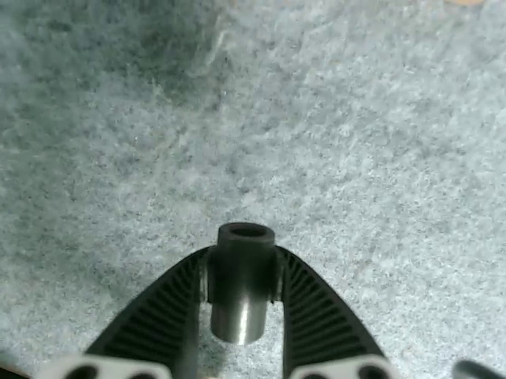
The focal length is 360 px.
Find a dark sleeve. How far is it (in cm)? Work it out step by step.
Position in the image: (241, 278)
Endpoints: (241, 223), (241, 344)
Span in the image = 344 - 223 = 121 px
Real span ≈ 4.1 cm
Depth = focal length * real span / span in the image = 360 * 4.1 / 121 = 12.2 cm
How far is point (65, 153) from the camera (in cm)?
21.2
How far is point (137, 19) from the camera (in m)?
0.199
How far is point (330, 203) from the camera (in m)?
0.222
